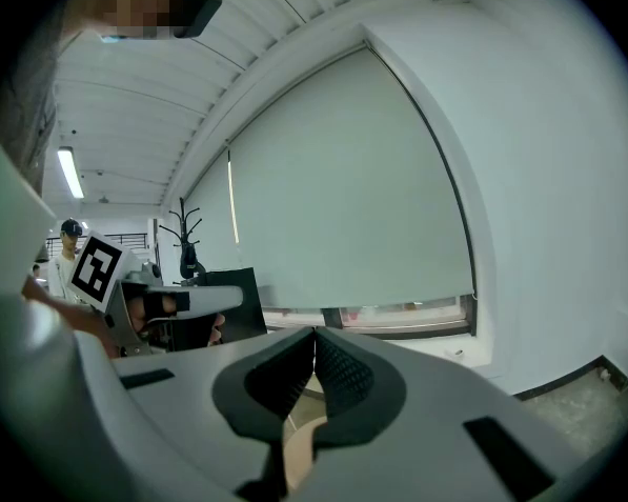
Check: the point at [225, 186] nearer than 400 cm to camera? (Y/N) Y
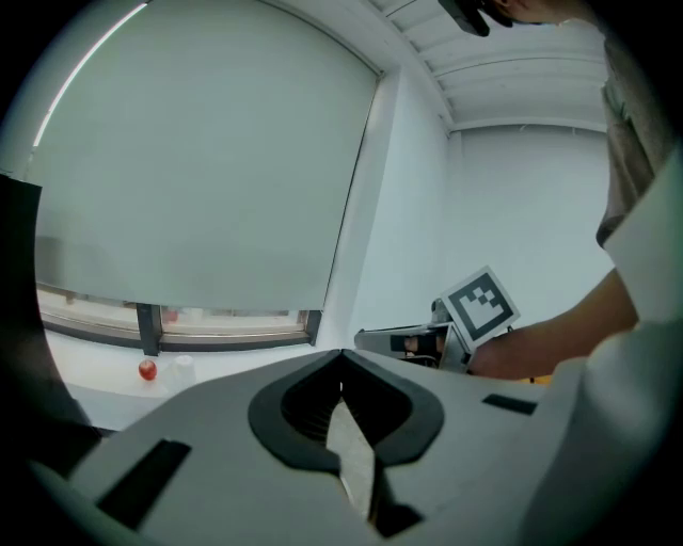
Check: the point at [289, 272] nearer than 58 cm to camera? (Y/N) N
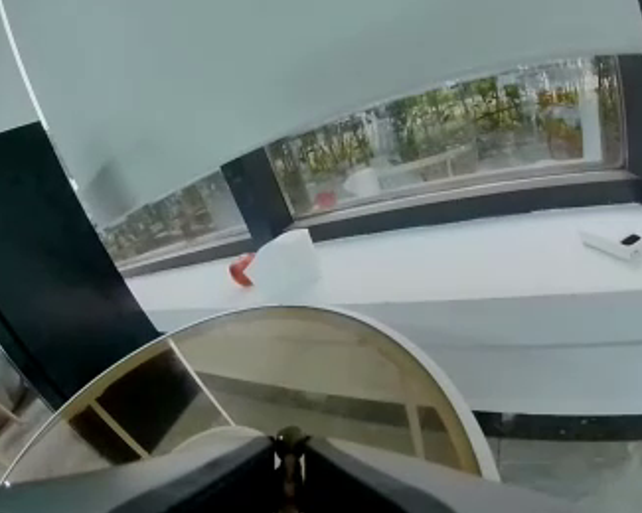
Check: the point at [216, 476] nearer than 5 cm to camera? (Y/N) N
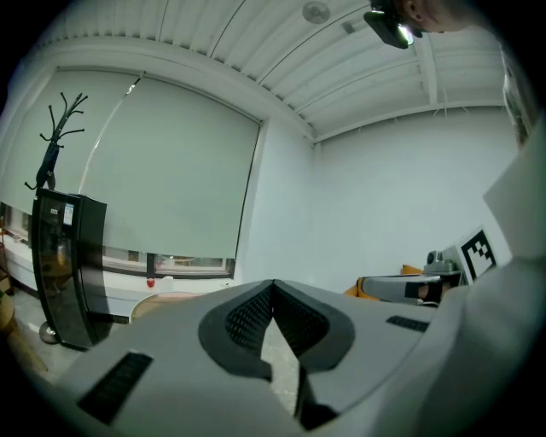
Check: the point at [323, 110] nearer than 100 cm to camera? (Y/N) N
